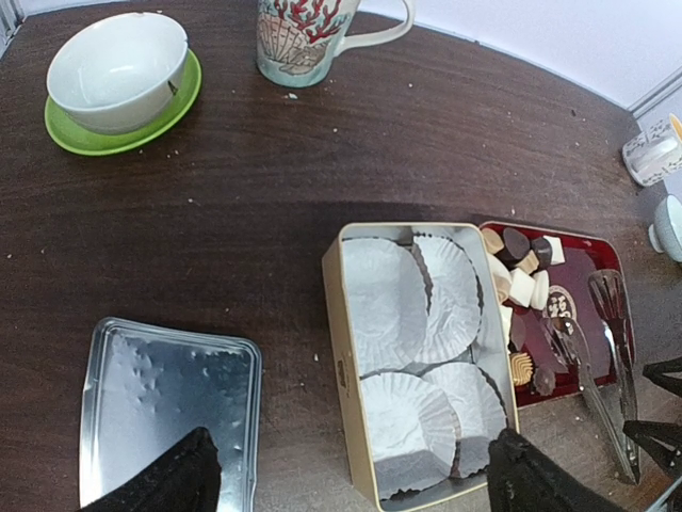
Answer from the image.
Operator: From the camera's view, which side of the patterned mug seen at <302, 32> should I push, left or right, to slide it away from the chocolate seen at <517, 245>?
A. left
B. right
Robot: B
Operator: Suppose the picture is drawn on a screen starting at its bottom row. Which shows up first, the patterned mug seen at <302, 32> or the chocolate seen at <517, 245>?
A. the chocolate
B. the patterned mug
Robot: A
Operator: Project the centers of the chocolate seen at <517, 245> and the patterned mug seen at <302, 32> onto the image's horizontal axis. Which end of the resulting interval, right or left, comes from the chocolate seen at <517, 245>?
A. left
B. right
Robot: B
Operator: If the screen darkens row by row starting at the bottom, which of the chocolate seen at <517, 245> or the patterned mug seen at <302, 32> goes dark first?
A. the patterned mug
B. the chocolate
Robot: B
